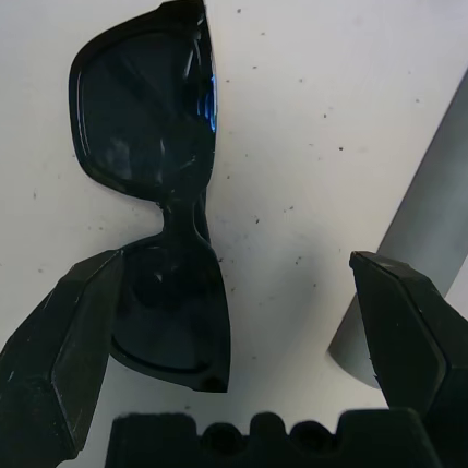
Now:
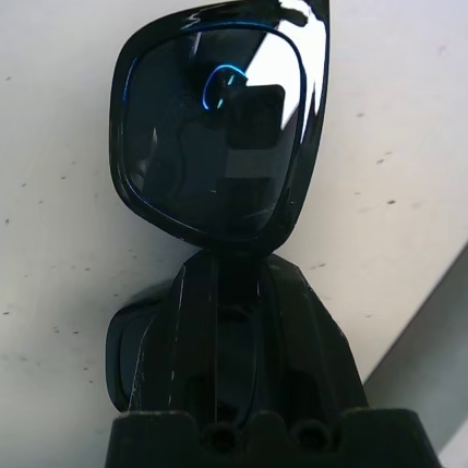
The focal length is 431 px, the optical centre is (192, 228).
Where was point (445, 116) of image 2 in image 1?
[371, 73]
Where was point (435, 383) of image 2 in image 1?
hidden
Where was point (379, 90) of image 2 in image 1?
[312, 58]
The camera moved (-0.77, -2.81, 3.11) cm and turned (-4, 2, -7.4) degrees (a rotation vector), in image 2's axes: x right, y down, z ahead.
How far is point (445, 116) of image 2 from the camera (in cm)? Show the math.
Match in image 1: (371, 73)
Lens distortion: small
With the camera's turn undone = (371, 73) rotated by (4, -2, 7.4) degrees = (379, 65)
Disparity in x = 379 − 445 = -66 px
Pixels from centre = 379 − 192 = 187 px
Depth = (focal length × move right − pixels from centre × move ahead) ÷ disparity = (431 × (-0.77) − 187 × 3.11) ÷ (-66) = (-331.87 − 581.57) ÷ (-66) = -913.44 ÷ (-66) = 13.8 cm
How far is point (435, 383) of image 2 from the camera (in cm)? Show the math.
Match in image 1: hidden, so can't triangulate
Estimated depth ≈ 14.2 cm
